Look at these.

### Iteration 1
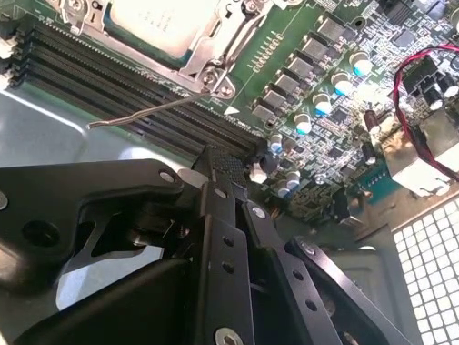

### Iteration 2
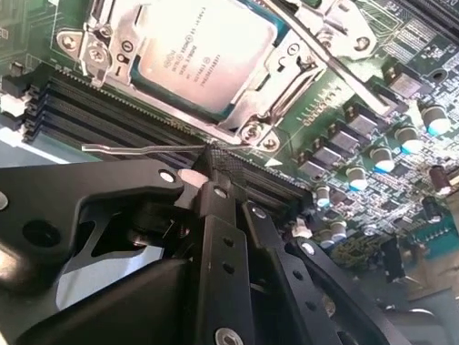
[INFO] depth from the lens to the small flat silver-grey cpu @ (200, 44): 12.6 centimeters
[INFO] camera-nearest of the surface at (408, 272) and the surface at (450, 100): the surface at (450, 100)
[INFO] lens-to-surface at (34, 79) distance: 14.1 centimeters

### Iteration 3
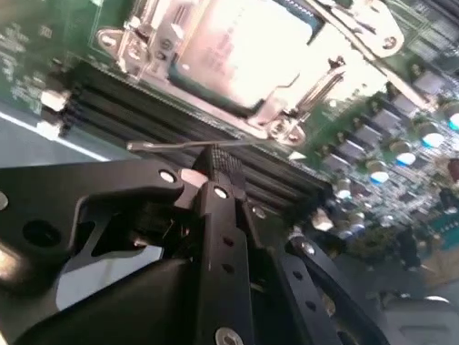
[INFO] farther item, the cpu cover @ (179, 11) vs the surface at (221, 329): the cpu cover @ (179, 11)
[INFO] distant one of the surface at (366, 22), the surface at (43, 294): the surface at (366, 22)
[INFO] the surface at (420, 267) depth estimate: 20.2 centimeters
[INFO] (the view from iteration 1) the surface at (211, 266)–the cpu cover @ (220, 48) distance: 11.9 centimeters
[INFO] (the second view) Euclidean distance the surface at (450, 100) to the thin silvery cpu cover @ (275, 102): 6.6 centimeters
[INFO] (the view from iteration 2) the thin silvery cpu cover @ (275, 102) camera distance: 14.4 centimeters
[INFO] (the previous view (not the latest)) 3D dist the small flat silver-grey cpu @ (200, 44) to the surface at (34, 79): 7.0 centimeters
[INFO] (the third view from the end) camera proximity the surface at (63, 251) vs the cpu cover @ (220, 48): the surface at (63, 251)
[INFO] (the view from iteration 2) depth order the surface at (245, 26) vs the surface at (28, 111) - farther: the surface at (28, 111)
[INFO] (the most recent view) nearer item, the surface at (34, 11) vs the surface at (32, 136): the surface at (34, 11)
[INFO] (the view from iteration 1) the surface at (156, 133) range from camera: 21.4 centimeters
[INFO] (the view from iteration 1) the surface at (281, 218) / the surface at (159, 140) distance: 9.9 centimeters
